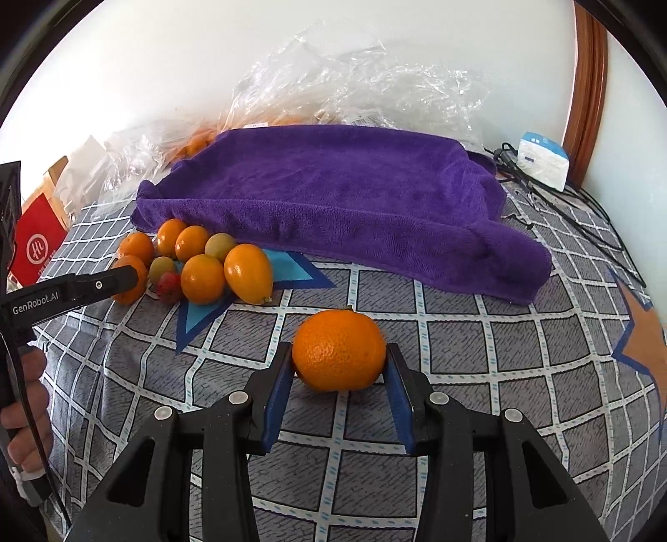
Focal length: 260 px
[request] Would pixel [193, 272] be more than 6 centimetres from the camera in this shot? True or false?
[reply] True.
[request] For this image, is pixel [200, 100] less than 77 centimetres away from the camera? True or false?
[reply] True.
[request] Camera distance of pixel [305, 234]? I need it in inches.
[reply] 7.0 inches.
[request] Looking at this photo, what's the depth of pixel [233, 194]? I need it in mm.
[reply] 251 millimetres.
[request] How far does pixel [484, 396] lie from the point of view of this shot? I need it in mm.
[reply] 113 millimetres.
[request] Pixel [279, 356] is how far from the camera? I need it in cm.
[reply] 10.2 centimetres.
